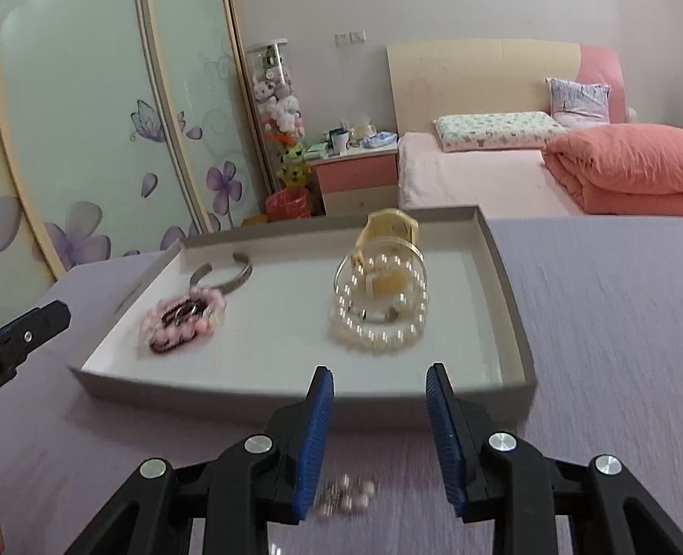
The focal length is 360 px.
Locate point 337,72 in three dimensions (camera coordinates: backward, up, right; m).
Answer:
(-1.880, 1.210, -0.050)

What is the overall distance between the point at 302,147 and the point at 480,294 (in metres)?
1.957

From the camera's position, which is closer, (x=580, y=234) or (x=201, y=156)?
(x=580, y=234)

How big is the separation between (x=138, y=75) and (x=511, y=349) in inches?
61.21

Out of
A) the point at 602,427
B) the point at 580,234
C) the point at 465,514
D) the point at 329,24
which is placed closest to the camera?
the point at 465,514

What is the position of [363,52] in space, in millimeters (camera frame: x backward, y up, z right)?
(-1790, 1309, 96)

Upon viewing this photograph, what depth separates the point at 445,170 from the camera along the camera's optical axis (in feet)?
4.523

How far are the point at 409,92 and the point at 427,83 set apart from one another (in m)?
0.121

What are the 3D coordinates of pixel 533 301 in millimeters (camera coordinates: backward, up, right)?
(-231, -17, 137)

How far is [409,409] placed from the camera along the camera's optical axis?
15.5 cm

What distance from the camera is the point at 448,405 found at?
89 millimetres

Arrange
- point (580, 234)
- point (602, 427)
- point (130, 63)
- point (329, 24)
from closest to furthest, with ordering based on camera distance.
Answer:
point (602, 427) → point (580, 234) → point (130, 63) → point (329, 24)

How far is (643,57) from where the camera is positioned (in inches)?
53.24

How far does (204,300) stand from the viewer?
30.3cm

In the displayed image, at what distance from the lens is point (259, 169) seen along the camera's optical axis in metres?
2.178

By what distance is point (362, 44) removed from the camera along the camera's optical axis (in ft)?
5.788

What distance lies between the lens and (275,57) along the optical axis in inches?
67.45

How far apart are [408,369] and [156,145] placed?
1.459m

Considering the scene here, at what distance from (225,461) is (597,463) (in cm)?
8.5

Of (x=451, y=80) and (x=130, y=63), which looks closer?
(x=130, y=63)

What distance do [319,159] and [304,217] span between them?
1.072 feet

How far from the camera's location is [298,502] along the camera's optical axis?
0.214ft
